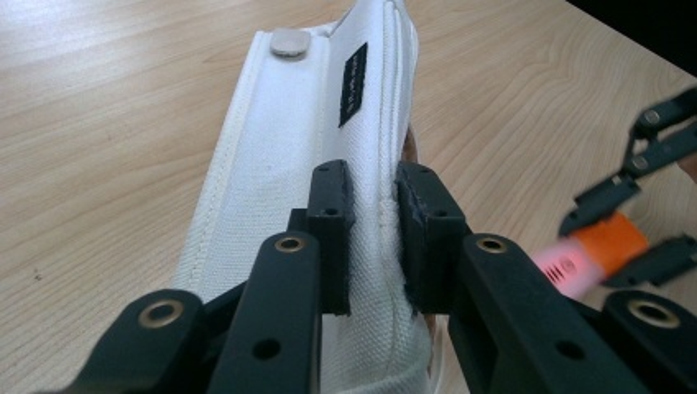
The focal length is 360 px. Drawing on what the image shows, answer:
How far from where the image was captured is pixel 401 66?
0.151 m

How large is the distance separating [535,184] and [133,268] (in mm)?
255

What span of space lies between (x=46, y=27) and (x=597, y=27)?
0.587m

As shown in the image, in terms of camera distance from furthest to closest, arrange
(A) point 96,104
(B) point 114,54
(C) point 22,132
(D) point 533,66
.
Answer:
(D) point 533,66
(B) point 114,54
(A) point 96,104
(C) point 22,132

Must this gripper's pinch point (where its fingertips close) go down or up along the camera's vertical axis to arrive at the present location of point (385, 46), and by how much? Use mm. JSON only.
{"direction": "up", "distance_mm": 73}

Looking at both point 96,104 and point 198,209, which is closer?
point 198,209

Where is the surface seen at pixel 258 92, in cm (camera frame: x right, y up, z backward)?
(-5.5, 6.6, -22.4)

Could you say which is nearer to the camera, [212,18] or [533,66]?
[212,18]

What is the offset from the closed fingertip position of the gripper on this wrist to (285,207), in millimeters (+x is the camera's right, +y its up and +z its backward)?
(-42, 1, -68)

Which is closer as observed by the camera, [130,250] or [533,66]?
[130,250]

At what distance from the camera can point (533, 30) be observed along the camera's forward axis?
1.339 ft

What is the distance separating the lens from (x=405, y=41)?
0.536 ft

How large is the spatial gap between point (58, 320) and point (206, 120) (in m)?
0.125

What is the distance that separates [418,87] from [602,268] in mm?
184

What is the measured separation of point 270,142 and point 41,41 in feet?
0.523

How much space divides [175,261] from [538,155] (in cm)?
26.4

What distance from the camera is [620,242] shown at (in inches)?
6.62

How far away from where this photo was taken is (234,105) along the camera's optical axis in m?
0.216

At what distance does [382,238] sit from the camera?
0.321 feet

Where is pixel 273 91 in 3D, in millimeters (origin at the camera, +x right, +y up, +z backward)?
(-46, 67, -226)

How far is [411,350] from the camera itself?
0.087 m

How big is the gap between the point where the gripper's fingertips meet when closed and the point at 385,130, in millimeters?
33

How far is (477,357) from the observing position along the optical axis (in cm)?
6.9

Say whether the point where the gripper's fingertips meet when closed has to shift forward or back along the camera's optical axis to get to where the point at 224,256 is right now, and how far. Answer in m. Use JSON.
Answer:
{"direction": "forward", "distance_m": 0.052}

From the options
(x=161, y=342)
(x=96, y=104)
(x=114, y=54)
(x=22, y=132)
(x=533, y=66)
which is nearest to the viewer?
(x=161, y=342)

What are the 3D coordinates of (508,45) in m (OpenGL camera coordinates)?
(0.170, 0.159, -0.371)

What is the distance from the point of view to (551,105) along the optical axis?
324mm
